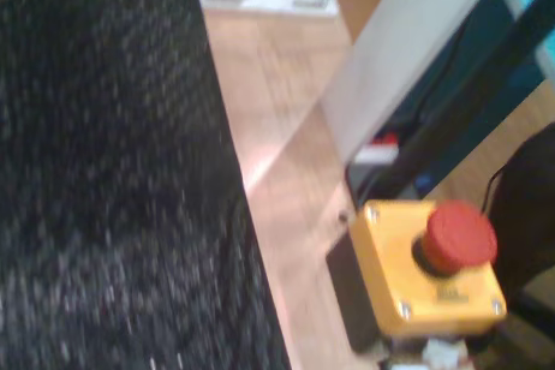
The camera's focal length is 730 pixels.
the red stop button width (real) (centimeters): 3.8
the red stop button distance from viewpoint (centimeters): 38.7
